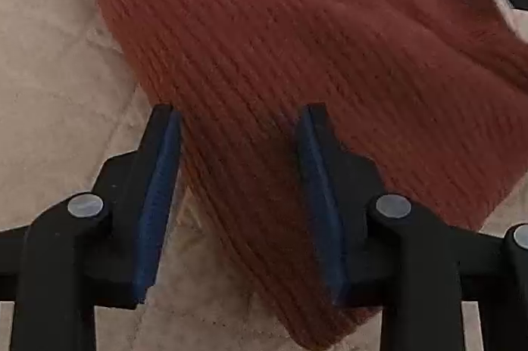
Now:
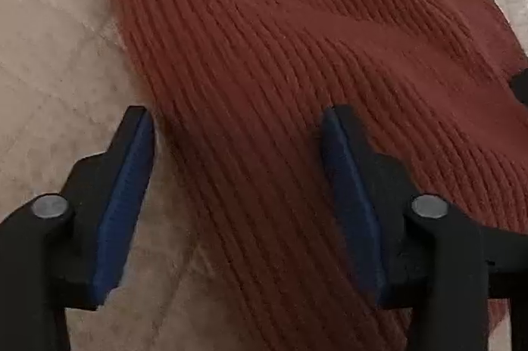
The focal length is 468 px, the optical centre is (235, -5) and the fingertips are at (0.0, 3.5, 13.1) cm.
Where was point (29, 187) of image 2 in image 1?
[37, 171]
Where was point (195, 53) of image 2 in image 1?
[174, 41]
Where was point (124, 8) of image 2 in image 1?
[103, 12]
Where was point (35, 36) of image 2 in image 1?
[24, 45]
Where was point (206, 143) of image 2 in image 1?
[191, 113]
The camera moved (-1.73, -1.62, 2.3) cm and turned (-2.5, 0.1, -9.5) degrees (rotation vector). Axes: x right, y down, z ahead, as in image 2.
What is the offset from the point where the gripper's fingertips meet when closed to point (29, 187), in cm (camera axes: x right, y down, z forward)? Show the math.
In image 1: (37, 171)
Lens distortion: too large to triangulate
Depth ≈ 11.5 cm
Right of the camera ≈ -5.8 cm
Down from the camera ≈ 5.4 cm
From the fingertips = (right, down, depth) − fingertips = (-5.8, 5.4, 11.5) − (0.0, 3.5, 13.1) = (-5.8, 1.9, -1.6) cm
If I closed now, would that point be between the fingertips? no
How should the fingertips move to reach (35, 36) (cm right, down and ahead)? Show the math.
In image 1: (24, 45)
Lens distortion: noticeable, but triangulation still works here
Without the rotation = (24, 45) rotated by (2.5, -0.1, 9.5) degrees = (20, -11)
Parallax in y = -11 − 36 = -47 px
Pixels from centre = -11 − (-5) = -6 px
Depth = (focal length × move down − pixels from centre × move ahead) / parallax = (468 × (-1.62) − (-6) × 2.3) / (-47) = (-758.16 − (-13.8)) / (-47) = -744.36 / (-47) = 15.8 cm
Right of the camera ≈ -7.2 cm
Down from the camera ≈ 1.5 cm
From the fingertips = (right, down, depth) − fingertips = (-7.2, 1.5, 15.8) − (0.0, 3.5, 13.1) = (-7.2, -2.0, 2.7) cm
If I closed now, would that point be between the fingertips? no
